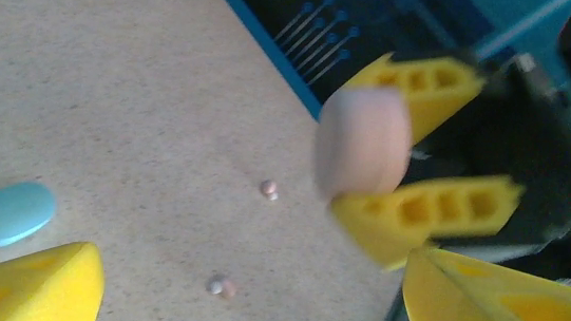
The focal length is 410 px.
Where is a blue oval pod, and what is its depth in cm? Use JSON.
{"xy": [16, 211], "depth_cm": 31.7}
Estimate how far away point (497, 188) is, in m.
0.149
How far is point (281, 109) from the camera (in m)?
0.674
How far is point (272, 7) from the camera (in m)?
0.793
